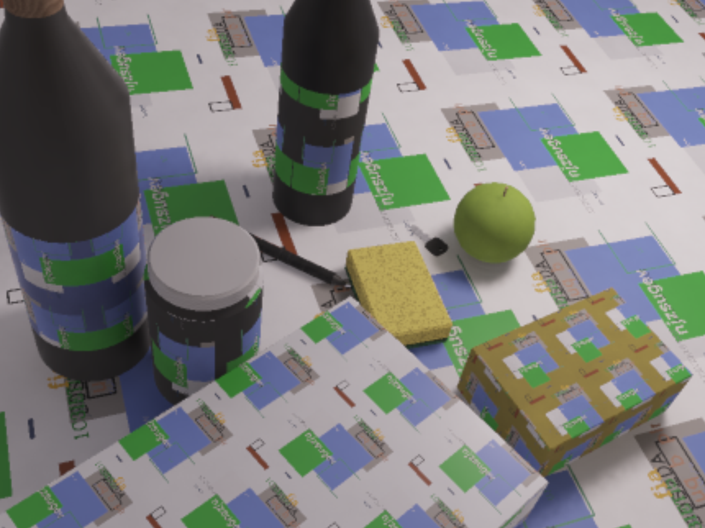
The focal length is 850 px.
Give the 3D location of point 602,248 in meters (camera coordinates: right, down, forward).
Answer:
(0.241, -0.015, 0.810)

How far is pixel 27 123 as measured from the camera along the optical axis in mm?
469

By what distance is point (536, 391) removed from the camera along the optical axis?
62.2 cm

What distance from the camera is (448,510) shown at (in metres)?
0.546

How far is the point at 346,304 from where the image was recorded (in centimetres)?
65.0

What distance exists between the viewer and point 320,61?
649 millimetres

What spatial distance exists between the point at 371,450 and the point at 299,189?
27.1 cm

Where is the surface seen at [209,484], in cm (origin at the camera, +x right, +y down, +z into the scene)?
(-9.1, 14.1, 53.9)

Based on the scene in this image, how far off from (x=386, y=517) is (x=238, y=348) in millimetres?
153

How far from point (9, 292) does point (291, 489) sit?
12.07 inches

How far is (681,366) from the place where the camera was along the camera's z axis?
65.3 cm

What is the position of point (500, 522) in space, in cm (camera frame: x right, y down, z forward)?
(9.7, 16.8, 54.4)

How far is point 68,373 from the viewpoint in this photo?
641 millimetres

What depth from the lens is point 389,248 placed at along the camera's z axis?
0.742 meters

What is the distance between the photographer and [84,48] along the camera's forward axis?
475 millimetres
